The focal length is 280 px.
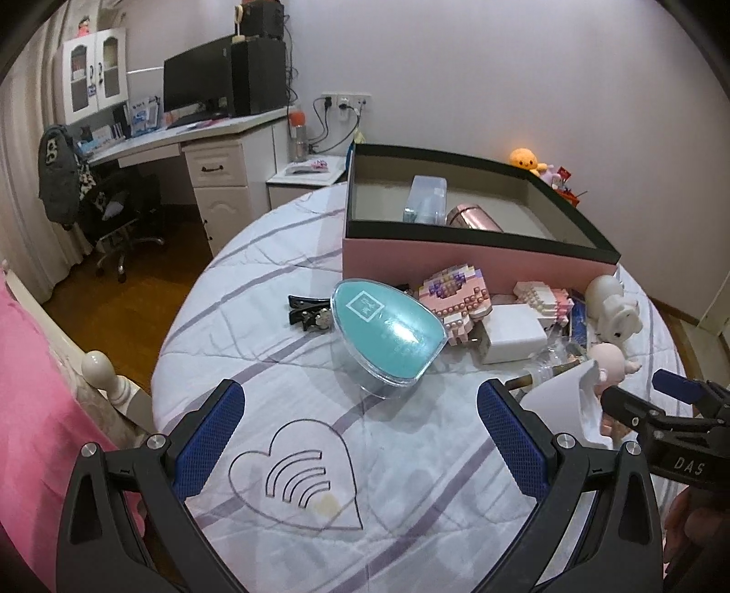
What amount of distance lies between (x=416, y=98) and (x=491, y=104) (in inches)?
13.95

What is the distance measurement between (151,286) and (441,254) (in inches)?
61.09

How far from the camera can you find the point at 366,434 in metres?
0.136

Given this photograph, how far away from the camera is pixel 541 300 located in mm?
189

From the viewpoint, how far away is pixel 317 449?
0.128m

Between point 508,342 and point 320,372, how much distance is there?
123 mm

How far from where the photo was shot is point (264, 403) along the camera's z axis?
14.5 centimetres

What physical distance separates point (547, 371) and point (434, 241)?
125 mm

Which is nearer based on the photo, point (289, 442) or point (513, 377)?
point (289, 442)

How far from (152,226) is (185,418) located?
6.436ft

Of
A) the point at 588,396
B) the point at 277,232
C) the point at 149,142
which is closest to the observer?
the point at 588,396

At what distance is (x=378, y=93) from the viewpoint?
3.488 ft

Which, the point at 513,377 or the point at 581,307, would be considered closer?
the point at 513,377

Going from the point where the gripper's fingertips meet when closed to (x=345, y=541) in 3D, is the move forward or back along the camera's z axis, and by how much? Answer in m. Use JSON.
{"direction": "back", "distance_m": 0.037}

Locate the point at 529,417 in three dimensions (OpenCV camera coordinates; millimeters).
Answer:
(56, 39, 74)

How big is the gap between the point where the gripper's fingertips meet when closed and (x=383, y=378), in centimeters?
1.4

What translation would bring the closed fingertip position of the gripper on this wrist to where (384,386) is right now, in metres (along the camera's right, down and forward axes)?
(0.016, 0.015, 0.027)

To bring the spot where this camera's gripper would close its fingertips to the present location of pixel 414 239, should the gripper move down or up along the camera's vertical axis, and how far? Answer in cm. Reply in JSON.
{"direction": "up", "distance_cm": 7.8}

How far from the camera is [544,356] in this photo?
17.6cm

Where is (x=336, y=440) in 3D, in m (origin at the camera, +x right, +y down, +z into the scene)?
(-0.011, 0.073, 0.132)

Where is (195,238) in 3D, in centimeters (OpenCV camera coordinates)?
(-102.7, -39.0, 153.2)

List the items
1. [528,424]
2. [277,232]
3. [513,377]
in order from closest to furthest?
1. [528,424]
2. [513,377]
3. [277,232]

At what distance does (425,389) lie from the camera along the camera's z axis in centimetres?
15.8

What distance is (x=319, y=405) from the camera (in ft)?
0.481

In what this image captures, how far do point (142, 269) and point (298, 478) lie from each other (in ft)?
5.760

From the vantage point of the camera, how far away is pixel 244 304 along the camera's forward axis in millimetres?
198

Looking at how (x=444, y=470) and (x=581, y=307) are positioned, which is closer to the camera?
(x=444, y=470)
